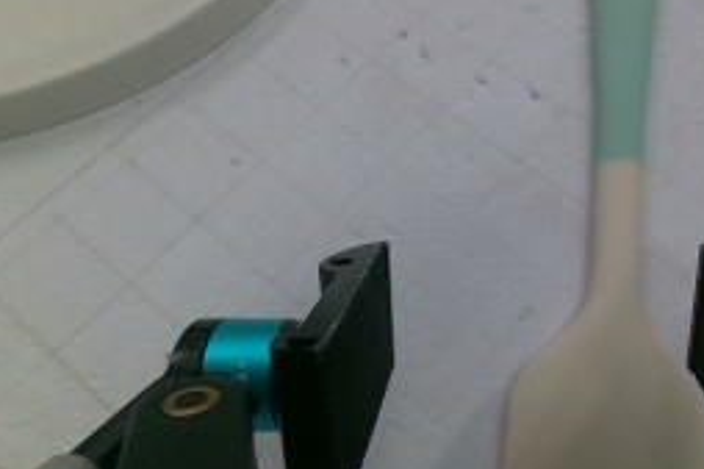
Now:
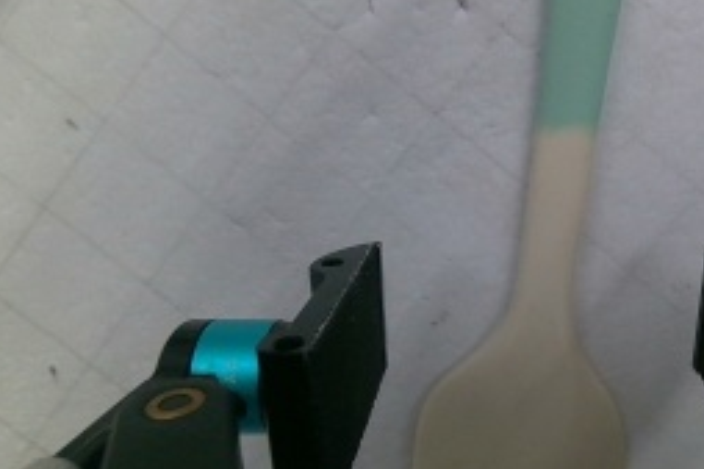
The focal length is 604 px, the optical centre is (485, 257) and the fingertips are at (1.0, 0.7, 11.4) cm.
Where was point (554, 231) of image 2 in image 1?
[618, 239]
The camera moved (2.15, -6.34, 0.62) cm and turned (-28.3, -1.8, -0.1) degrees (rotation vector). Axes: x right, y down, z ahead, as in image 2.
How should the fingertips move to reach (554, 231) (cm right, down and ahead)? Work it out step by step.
In image 1: (618, 239)
Lens distortion: small
Corrected for the turn = (618, 239) rotated by (28.3, 1.8, 0.1) degrees = (661, -93)
Disparity in y = -93 - 231 = -324 px
Pixels from centre = -93 - 257 = -350 px
Depth = (focal length · move down - pixels from centre · move ahead) / disparity = (604 · (-6.34) - (-350) · 0.62) / (-324) = (-3829.36 - (-217)) / (-324) = -3612.36 / (-324) = 11.1 cm
Right of the camera = (x - centre x) · depth / focal length = (554 - 485) · 11.1 / 604 = 1.3 cm
Down from the camera = (y - centre y) · depth / focal length = (231 - 257) · 11.1 / 604 = -0.5 cm
From the fingertips = (right, down, depth) - fingertips = (1.3, -0.5, 11.1) - (1.0, 0.7, 11.4) = (0.3, -1.2, -0.3) cm
Between the fingers? maybe
